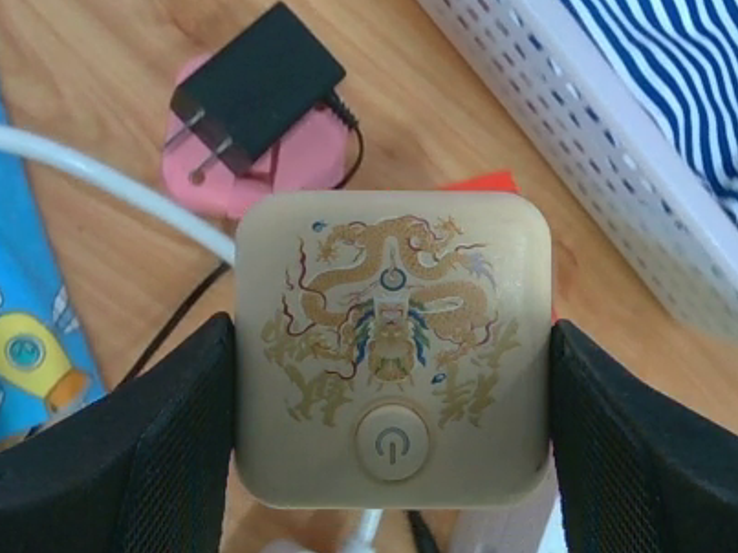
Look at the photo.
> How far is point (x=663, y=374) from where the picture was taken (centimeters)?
35.6
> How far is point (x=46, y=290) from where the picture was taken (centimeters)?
26.1
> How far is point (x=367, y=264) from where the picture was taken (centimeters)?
13.6
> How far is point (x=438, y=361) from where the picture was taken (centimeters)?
13.6
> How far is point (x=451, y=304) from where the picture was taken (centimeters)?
13.5
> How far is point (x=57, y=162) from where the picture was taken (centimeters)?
23.4
